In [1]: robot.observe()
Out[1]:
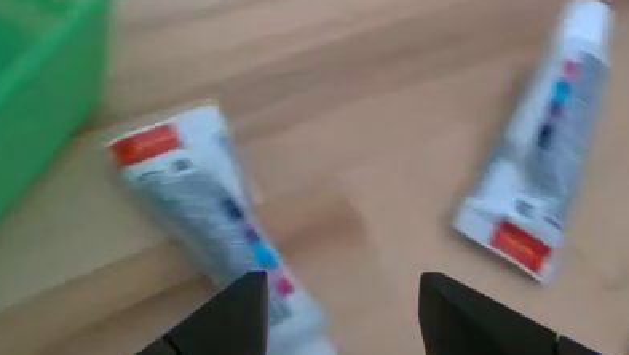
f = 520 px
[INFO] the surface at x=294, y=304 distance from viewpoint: 14.3 cm
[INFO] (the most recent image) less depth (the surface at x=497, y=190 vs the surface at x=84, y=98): the surface at x=84, y=98
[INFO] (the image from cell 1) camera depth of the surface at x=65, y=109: 13.2 cm
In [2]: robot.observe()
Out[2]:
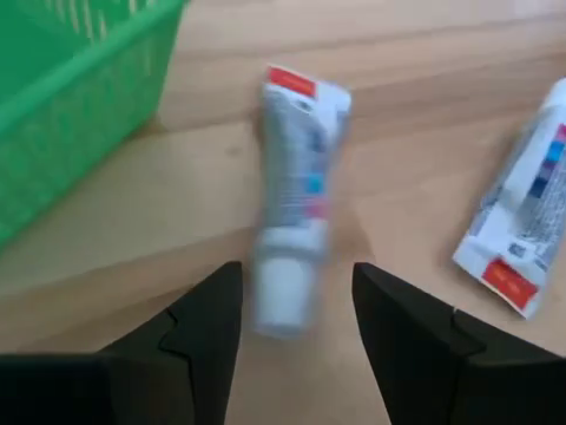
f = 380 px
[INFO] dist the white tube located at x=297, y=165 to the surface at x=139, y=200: 5.3 cm
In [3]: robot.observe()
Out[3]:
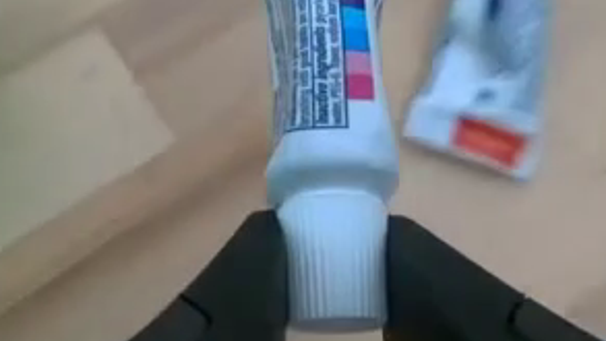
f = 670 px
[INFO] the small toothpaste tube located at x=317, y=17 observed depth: 10.5 cm
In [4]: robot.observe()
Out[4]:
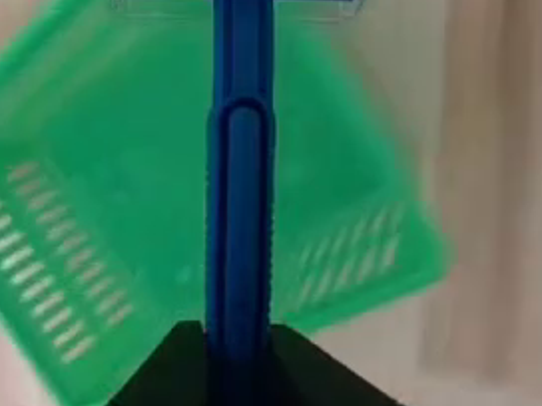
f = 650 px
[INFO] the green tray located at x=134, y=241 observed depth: 24.1 cm
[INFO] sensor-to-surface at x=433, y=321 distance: 21.7 cm
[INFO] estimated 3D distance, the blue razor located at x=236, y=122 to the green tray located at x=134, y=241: 15.7 cm
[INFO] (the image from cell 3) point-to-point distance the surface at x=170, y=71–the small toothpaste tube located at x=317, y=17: 8.3 cm
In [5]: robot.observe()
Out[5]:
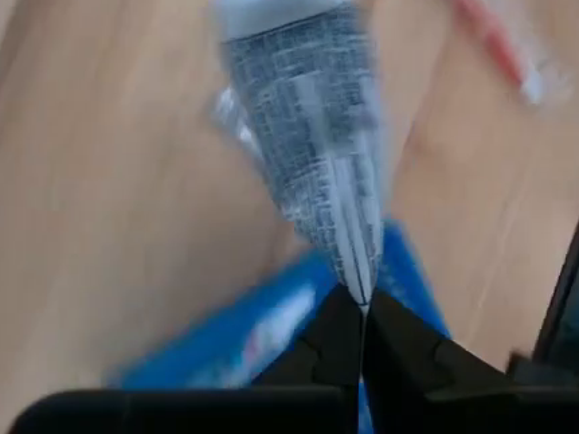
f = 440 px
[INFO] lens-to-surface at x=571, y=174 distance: 27.7 cm
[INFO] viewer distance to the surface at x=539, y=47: 25.9 cm
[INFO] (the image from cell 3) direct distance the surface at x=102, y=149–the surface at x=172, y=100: 2.2 cm
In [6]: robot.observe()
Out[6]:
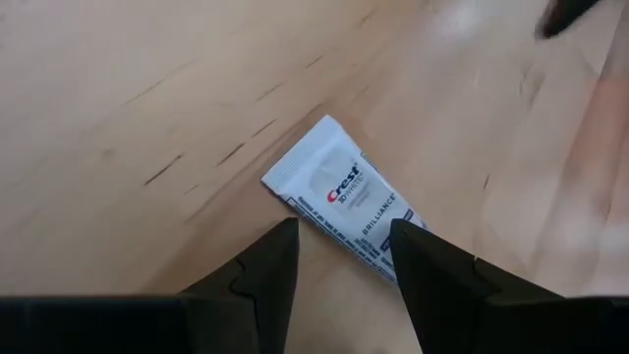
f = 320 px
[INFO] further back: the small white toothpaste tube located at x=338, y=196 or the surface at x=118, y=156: the small white toothpaste tube located at x=338, y=196
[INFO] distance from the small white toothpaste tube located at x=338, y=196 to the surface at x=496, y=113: 11.7 cm
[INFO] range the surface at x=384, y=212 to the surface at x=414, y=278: 3.4 cm
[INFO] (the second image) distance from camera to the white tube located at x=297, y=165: 12.2 cm
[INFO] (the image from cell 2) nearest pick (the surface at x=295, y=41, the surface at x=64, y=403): the surface at x=64, y=403
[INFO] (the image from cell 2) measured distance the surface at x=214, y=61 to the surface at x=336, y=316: 10.6 cm
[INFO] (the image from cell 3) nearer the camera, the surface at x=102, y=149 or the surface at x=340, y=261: the surface at x=340, y=261
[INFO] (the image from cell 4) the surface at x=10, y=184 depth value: 22.4 cm
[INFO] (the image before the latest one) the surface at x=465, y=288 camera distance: 25.7 cm
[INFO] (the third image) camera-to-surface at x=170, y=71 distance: 17.8 cm
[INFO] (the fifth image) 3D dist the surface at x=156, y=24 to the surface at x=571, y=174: 26.4 cm
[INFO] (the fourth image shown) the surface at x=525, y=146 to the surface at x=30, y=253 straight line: 16.1 cm
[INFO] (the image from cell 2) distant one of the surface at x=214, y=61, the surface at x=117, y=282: the surface at x=214, y=61
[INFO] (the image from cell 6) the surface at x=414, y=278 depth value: 8.6 cm
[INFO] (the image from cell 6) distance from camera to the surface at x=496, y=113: 17.2 cm
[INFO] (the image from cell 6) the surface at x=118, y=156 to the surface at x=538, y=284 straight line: 19.2 cm
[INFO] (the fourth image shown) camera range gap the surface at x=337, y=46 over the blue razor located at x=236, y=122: 10.2 cm
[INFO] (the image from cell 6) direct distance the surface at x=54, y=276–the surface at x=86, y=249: 0.9 cm
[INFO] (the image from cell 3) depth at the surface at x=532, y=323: 7.1 cm
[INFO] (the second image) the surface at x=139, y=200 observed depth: 12.4 cm
